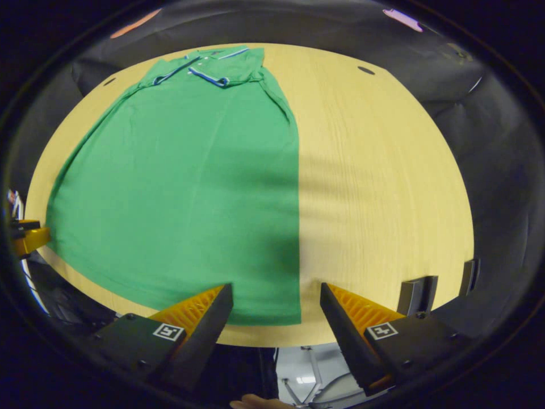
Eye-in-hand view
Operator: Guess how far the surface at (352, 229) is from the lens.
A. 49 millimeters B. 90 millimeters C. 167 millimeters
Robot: C
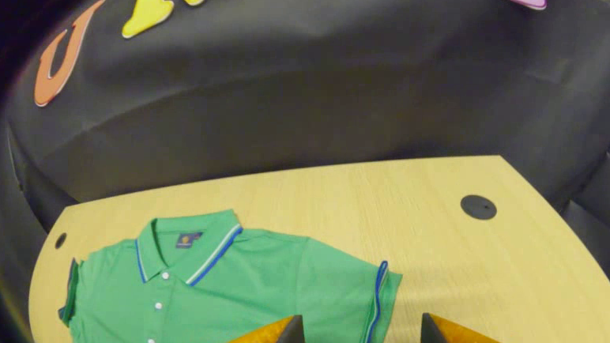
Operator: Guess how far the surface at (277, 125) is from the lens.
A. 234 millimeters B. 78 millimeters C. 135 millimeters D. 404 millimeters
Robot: D
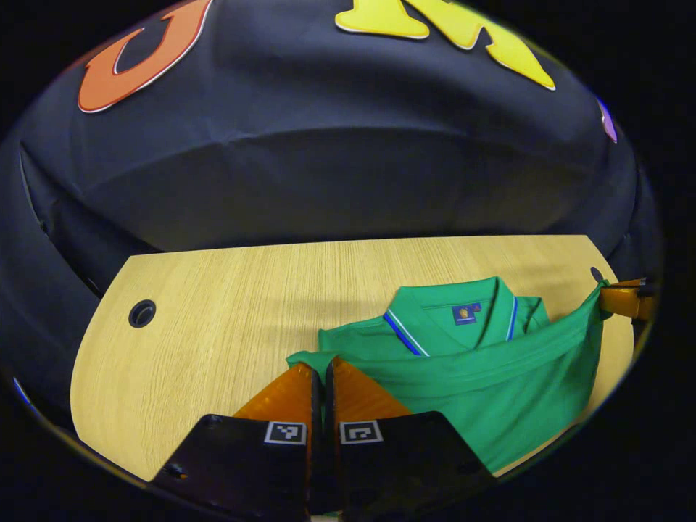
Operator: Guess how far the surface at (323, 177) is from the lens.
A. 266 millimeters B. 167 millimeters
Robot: A
